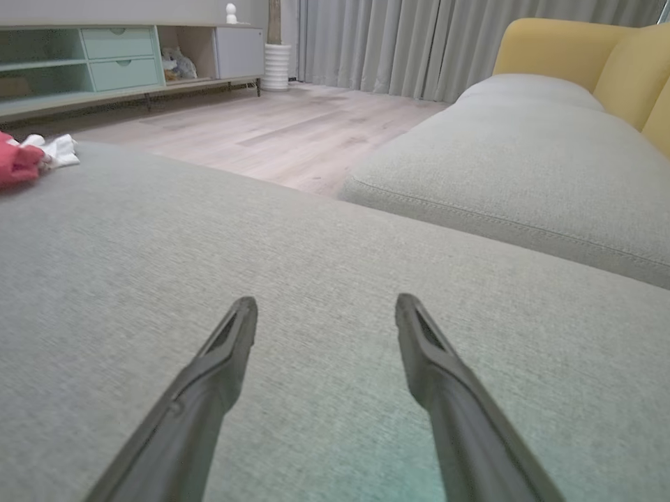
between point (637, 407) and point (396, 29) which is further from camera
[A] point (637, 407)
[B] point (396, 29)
B

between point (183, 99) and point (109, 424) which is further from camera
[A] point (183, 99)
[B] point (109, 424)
A

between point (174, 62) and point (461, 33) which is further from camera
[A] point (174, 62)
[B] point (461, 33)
B

